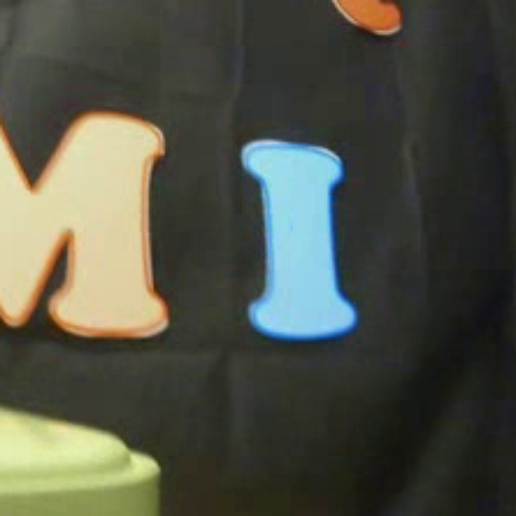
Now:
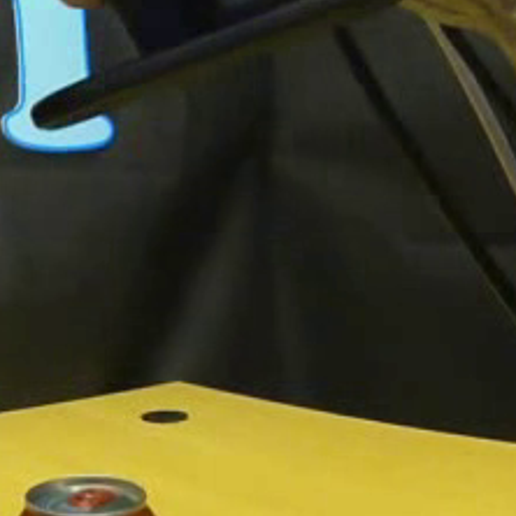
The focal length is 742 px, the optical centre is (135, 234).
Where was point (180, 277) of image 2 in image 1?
[411, 449]
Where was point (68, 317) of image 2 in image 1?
[303, 492]
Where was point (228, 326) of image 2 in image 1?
[454, 496]
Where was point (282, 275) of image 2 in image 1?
[510, 446]
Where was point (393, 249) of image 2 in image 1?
out of view
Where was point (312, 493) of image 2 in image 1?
out of view
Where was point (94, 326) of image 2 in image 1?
[326, 500]
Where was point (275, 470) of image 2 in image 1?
out of view
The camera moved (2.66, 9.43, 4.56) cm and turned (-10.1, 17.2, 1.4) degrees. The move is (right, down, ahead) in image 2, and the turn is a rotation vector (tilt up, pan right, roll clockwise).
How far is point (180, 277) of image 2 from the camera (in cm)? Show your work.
Match in image 1: (411, 449)
Lens distortion: too large to triangulate
Depth ≈ 105.1 cm
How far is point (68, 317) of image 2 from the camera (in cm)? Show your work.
Match in image 1: (303, 492)
Lens distortion: too large to triangulate
Depth ≈ 93.1 cm
